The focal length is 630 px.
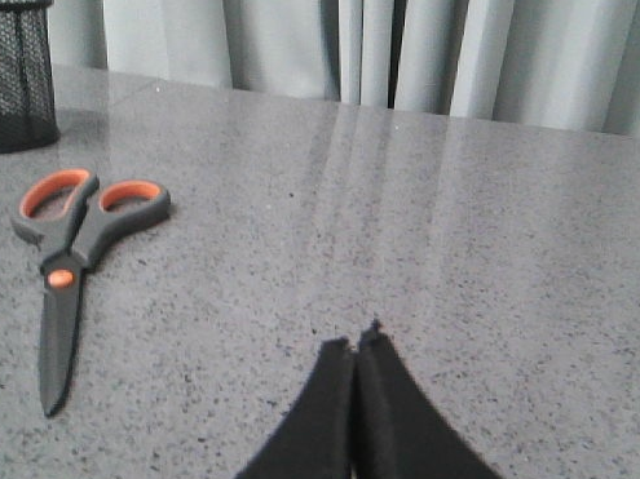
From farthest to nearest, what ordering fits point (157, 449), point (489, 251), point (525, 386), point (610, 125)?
1. point (610, 125)
2. point (489, 251)
3. point (525, 386)
4. point (157, 449)

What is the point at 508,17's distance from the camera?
0.620 meters

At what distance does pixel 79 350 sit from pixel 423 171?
300 millimetres

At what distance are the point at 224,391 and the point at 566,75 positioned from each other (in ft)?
1.727

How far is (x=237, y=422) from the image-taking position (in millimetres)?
230

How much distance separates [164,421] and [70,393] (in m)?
0.038

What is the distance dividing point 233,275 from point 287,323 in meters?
0.048

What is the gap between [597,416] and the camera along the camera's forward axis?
0.243 metres

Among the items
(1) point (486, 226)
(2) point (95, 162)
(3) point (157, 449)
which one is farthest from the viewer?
(2) point (95, 162)

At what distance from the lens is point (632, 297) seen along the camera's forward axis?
327 millimetres

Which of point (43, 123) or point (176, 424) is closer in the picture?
point (176, 424)

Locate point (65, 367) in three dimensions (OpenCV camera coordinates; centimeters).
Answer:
(-9.4, 4.7, 24.5)

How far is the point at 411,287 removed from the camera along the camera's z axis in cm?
32.1

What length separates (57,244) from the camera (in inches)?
12.39

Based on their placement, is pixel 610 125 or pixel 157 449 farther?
pixel 610 125

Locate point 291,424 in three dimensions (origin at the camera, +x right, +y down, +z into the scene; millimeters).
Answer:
(-4, 24, 85)

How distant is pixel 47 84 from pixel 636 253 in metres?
0.409

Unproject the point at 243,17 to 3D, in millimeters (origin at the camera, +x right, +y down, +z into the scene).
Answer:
(-81, -235, 669)

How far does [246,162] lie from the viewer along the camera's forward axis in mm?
470

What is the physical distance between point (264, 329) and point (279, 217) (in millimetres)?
118

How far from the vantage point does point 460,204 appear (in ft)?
1.399

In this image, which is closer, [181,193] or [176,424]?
[176,424]

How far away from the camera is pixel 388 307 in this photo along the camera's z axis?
11.91 inches
